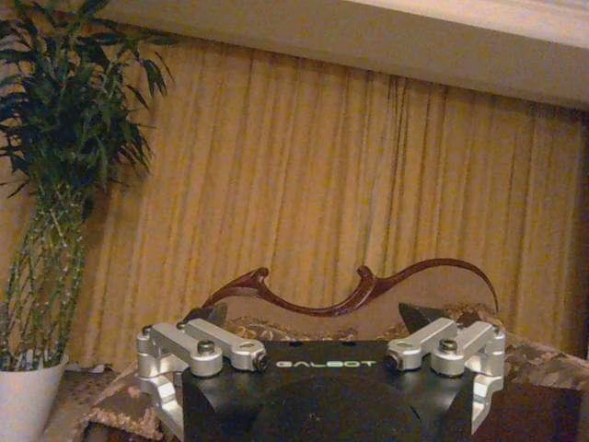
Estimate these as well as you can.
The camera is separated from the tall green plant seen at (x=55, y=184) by 166 centimeters.
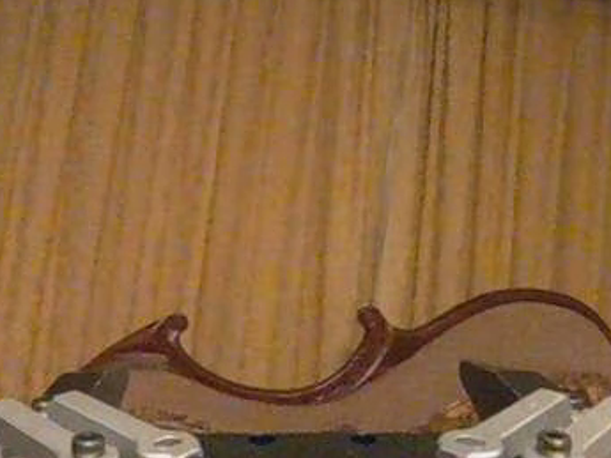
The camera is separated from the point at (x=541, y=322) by 209 centimeters.
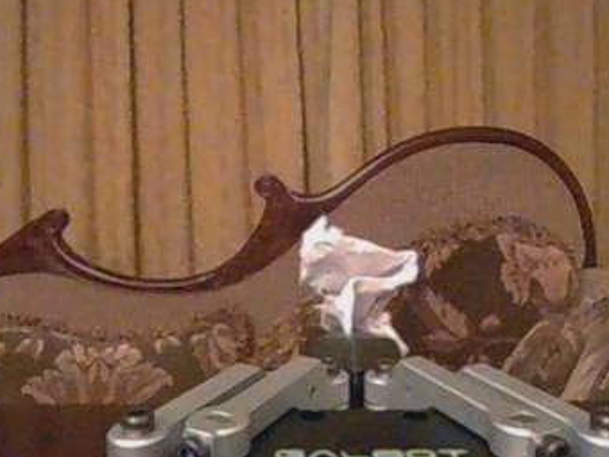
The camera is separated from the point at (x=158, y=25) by 224 centimeters.
